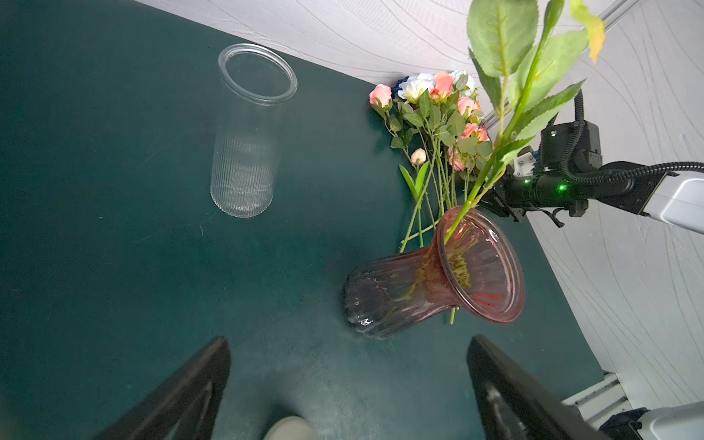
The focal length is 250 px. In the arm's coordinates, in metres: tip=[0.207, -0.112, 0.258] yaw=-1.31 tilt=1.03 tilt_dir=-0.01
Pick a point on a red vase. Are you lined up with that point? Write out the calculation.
Red vase: pixel (468, 274)
Going straight down, the gripper lands at: (258, 359)
Error right in the image: about 0.169 m
Error up in the image: about 0.067 m
Image right, in the arm's axes = (cos(yaw), sin(yaw)) = (cos(-1.31), sin(-1.31)) = (0.258, -0.966)
Image up, in the arm's axes = (-sin(yaw), cos(yaw)) = (0.966, 0.258)
Move = error right * image right + error up * image up = 0.169 * (0.258, -0.966) + 0.067 * (0.966, 0.258) = (0.108, -0.146) m
Goal = tip + move = (0.207, -0.112) + (0.108, -0.146) = (0.315, -0.258) m
Length of the move = sqrt(0.108^2 + (-0.146)^2) = 0.182 m
Lined up (within 0.02 m)? 0.182 >= 0.02, so no
